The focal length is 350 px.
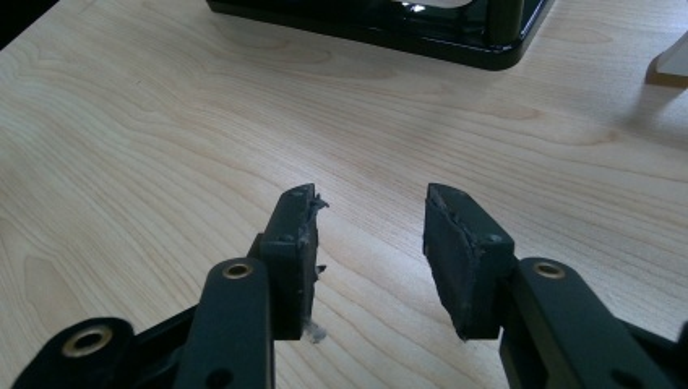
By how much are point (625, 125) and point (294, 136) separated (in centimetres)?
16.6

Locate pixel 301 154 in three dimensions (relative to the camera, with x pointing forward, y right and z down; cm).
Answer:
(20.5, -2.4, -2.3)

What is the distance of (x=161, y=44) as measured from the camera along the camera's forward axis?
31.3cm

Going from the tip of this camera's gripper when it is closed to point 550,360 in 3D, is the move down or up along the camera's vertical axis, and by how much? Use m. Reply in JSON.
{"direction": "down", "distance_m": 0.019}

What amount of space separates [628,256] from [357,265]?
10.7 centimetres

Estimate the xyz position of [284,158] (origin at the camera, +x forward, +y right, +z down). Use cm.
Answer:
(20.8, -3.4, -2.1)

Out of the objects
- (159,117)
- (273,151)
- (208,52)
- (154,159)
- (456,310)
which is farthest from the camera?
(208,52)

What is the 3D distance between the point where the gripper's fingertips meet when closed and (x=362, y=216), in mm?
63

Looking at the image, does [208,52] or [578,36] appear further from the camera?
[208,52]

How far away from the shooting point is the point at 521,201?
0.509ft

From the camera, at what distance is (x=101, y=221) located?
0.23 meters

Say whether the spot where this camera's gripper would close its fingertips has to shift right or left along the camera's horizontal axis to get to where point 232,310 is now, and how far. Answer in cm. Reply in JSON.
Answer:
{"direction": "left", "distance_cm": 2.7}

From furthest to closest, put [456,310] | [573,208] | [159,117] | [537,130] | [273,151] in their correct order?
[159,117], [273,151], [537,130], [573,208], [456,310]

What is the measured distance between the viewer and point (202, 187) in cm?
21.6

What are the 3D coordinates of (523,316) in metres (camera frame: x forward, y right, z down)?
(0.064, 0.033, 0.023)

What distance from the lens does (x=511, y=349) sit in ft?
0.22

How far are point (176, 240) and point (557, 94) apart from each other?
21.9cm

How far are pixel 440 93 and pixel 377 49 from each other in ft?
0.19

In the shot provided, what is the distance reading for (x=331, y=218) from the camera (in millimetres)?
179

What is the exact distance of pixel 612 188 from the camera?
0.15 meters

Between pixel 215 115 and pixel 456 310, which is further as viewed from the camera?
pixel 215 115

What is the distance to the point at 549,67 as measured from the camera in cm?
18.4

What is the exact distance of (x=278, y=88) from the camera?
238 mm

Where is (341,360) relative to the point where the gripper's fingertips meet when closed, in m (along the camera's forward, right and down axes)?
(0.034, -0.010, 0.063)

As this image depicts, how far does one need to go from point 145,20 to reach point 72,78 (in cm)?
8.8

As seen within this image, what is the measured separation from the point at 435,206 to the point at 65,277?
0.23m

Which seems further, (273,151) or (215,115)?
(215,115)
